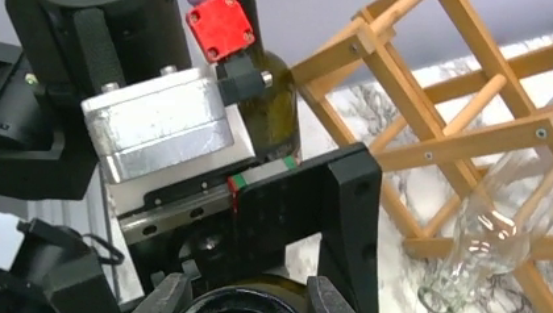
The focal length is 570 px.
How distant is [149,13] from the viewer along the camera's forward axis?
24.0 centimetres

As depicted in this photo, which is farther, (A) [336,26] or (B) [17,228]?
(A) [336,26]

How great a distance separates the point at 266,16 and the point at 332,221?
0.509 metres

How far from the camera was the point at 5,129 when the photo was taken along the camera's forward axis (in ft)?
0.941

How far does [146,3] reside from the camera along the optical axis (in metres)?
0.237

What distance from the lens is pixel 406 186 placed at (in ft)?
2.112

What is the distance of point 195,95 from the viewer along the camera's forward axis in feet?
0.595

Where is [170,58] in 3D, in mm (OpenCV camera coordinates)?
(-47, -43, 258)

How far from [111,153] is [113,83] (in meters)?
0.068

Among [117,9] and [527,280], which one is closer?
[117,9]

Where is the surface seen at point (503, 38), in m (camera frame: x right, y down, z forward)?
(0.329, -0.169, 0.849)

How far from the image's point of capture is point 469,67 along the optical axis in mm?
770

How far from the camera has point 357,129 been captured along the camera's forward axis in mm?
711

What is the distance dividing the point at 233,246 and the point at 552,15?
2.494 feet

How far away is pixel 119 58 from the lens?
0.802 feet

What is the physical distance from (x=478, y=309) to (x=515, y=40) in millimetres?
477

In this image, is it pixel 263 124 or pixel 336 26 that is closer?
pixel 263 124
